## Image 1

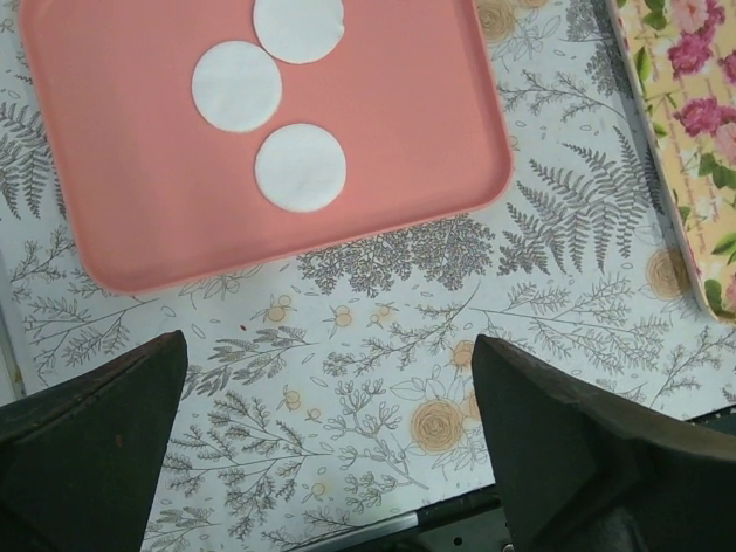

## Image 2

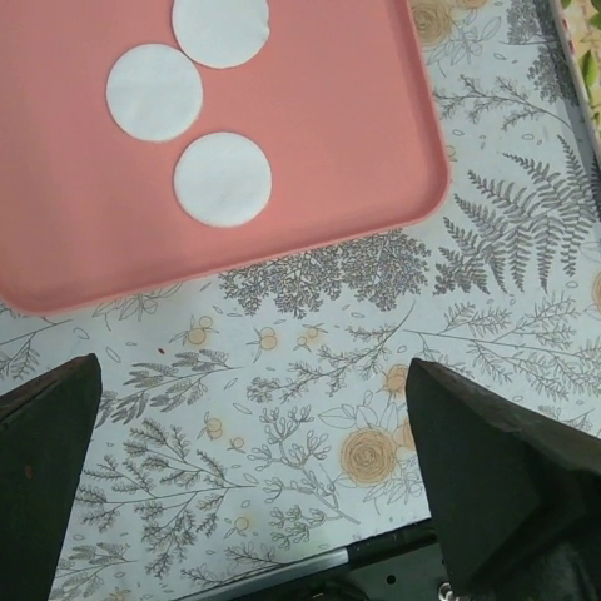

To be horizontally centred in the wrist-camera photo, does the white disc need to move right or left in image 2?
right
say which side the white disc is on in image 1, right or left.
left
